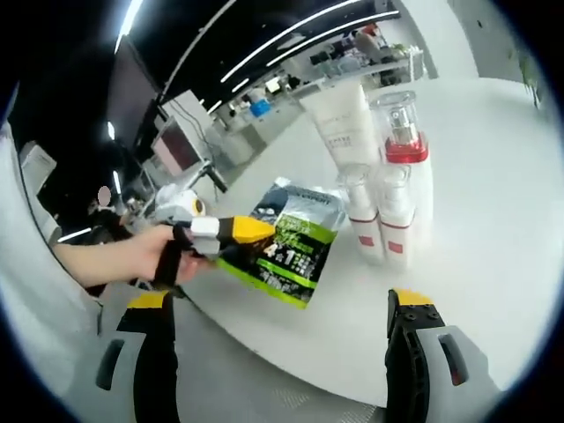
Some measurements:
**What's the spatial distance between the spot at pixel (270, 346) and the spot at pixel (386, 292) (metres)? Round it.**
0.15m.

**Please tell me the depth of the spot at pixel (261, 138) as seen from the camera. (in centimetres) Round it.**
340cm.

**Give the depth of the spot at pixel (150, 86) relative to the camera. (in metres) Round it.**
0.37m.

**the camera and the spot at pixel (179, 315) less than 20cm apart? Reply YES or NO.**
NO.

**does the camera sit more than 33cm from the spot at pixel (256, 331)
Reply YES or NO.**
NO.

